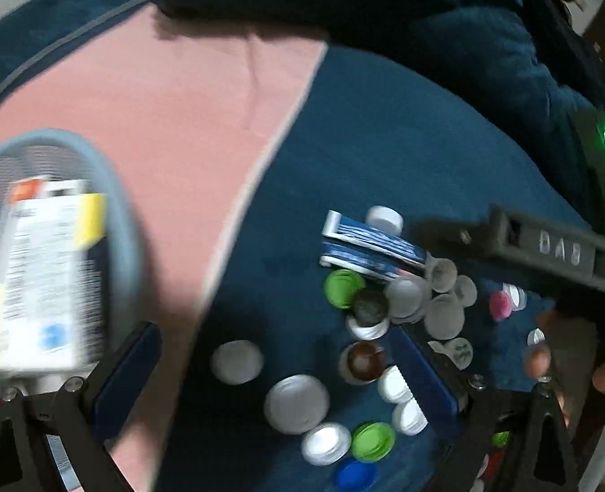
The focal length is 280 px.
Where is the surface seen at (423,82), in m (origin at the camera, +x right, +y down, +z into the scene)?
(0.210, -0.273, 0.373)

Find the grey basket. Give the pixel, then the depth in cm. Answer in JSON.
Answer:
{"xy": [125, 225], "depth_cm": 11.8}

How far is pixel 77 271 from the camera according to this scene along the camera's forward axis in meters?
0.10

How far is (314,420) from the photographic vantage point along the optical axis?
157 mm

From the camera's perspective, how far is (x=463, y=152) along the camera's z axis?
1.016 feet

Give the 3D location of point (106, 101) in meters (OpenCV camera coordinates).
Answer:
(-0.233, -0.179, 0.239)

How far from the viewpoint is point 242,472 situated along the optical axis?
0.448 feet

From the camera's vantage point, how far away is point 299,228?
0.715 ft

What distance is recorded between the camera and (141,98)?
249 mm

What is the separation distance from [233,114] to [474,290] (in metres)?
0.29

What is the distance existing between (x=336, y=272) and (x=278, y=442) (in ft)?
0.43

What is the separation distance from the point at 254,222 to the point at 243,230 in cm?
1.2

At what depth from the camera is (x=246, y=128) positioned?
252 millimetres

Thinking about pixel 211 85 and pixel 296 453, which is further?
pixel 211 85

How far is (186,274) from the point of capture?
185 mm

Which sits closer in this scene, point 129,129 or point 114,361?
point 114,361

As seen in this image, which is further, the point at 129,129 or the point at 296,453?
the point at 129,129

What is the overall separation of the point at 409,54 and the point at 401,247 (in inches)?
14.47
